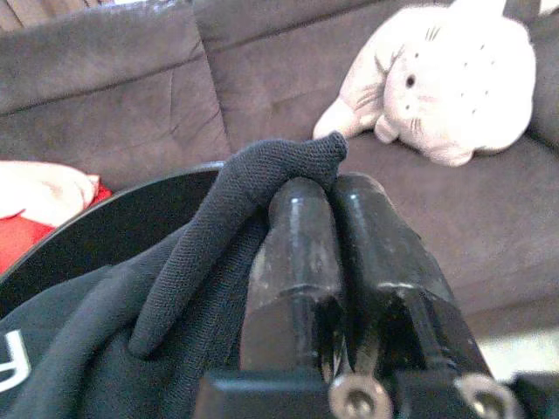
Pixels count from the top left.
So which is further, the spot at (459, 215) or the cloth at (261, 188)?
the spot at (459, 215)
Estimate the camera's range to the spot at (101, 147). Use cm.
100.0 centimetres
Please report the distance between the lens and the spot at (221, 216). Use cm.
8.9 centimetres
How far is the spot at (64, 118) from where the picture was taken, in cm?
100.6 centimetres
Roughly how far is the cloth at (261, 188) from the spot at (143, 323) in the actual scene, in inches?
2.0 inches
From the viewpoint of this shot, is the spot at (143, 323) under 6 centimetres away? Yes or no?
no
